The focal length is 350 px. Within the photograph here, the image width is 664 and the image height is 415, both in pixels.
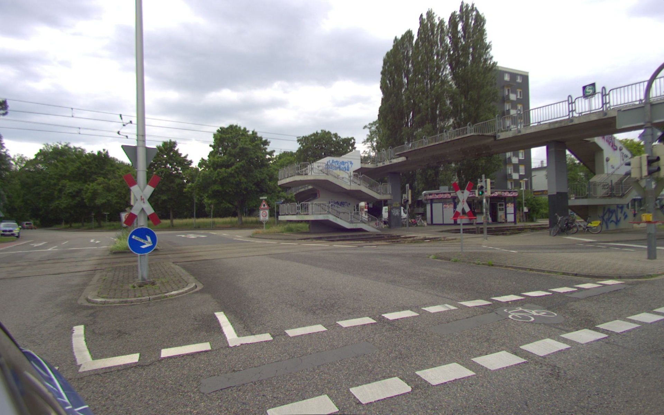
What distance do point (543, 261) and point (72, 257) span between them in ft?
59.9

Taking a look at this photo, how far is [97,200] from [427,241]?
1966 inches

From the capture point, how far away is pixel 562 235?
60.3 ft

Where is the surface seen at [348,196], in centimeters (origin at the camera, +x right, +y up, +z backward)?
(184, 81, -2935)

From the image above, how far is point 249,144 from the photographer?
144 feet

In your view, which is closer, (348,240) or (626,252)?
(626,252)

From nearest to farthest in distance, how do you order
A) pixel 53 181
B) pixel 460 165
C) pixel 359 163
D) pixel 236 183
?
pixel 359 163 → pixel 236 183 → pixel 460 165 → pixel 53 181

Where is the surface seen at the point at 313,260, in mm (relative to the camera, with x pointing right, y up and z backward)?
(-444, -1726, -11225)

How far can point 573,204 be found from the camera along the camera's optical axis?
66.8 ft

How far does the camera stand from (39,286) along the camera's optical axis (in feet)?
26.4

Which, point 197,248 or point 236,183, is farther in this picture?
point 236,183

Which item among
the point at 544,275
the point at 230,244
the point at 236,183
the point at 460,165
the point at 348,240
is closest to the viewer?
the point at 544,275

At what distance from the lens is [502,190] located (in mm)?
32710

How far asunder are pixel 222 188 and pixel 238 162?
5.39m

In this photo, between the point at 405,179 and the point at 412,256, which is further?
the point at 405,179

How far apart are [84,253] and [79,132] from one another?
5999 mm

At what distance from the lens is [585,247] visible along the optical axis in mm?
13308

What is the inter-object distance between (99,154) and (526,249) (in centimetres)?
7008

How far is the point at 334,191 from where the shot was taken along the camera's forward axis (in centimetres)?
2750

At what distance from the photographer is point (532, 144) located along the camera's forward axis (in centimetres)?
2024

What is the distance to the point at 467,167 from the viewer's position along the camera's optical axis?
55.5 meters

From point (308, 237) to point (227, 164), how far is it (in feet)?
79.6

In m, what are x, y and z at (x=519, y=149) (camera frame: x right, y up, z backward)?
(12.16, 3.51, -21.80)
